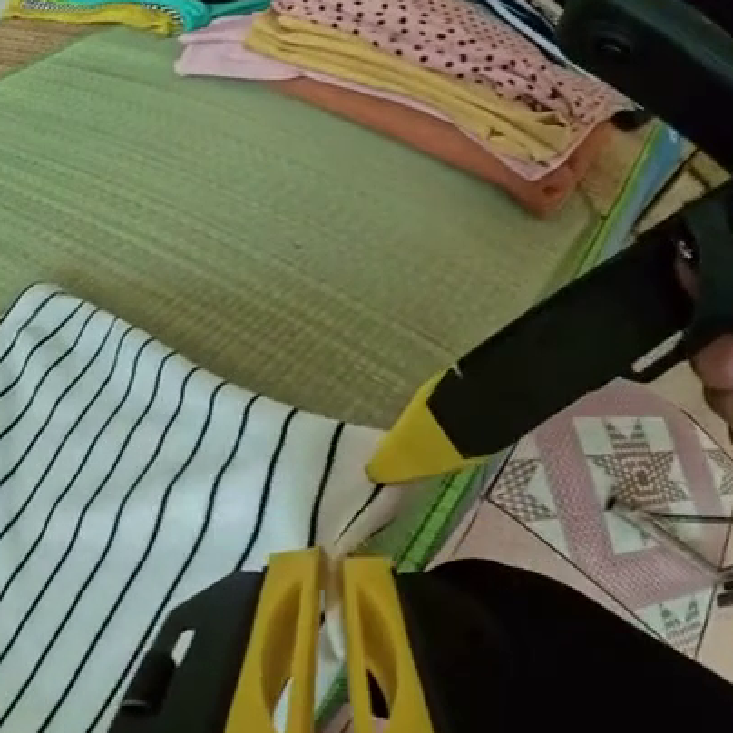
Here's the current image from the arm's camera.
- Between pixel (66, 452) and pixel (180, 452), what's the distance?
(1) 62.8 centimeters
(2) 13.6 centimeters
(3) 6.4 centimeters
(4) 29.3 centimeters
- 3
- how far away is pixel (162, 242) from the camera in this shot
(1) 36.4 centimeters
(2) 151.2 centimeters
(3) 94.0 centimeters
(4) 58.5 centimeters
- 1
- distance camera pixel (66, 452)
(1) 6.8 centimeters
(2) 12.8 centimeters
(3) 45.1 centimeters
(4) 24.0 centimeters
- 4
- what is distance of pixel (207, 724) to the camera
(1) 9.4 centimeters
(2) 14.3 centimeters
(3) 6.2 centimeters
(4) 4.1 centimeters
- 3
- How far is pixel (207, 724) located from pixel (508, 236)?
(1) 45.9 centimeters
(2) 23.0 centimeters
- 1
- Would you say pixel (713, 706) is behind pixel (597, 443), depth-wise, from the camera's view?
(1) No
(2) Yes
- 1
- So how far away from us is pixel (180, 452) in this picture?
(1) 24.8 centimeters
(2) 37.2 centimeters
- 1
- How far is pixel (508, 236) from me, looking through this camera?
(1) 46.0 centimeters
(2) 66.1 centimeters
- 1
